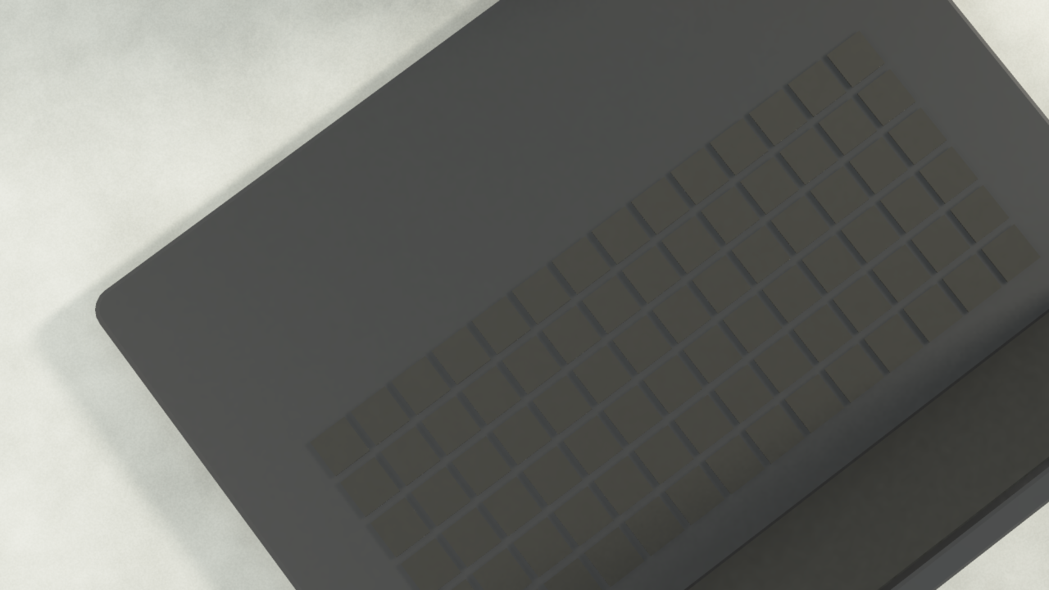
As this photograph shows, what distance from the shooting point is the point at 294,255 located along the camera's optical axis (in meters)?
0.863

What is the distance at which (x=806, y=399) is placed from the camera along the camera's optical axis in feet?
2.802

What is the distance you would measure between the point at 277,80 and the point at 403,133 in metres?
0.057

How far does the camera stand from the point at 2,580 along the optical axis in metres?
0.857

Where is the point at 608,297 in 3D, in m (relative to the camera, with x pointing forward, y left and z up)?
(0.860, -0.032, -0.001)

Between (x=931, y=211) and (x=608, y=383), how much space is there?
14.0 cm

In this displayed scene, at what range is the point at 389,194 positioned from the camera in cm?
86.6

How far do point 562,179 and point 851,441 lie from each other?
0.485ft

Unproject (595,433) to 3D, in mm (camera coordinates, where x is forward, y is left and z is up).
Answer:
(852, -27, -52)

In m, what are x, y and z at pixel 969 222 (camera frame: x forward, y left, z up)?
(0.864, -0.170, 0.028)

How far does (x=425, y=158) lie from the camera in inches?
34.19

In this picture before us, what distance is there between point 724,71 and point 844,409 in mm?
137

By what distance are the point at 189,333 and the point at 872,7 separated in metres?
0.290

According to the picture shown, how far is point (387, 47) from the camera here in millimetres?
887

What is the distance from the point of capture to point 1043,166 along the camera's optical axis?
0.868 m

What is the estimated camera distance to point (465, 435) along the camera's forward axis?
0.852 meters

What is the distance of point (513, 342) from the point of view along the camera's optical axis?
0.857 m

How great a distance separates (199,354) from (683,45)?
0.220 metres
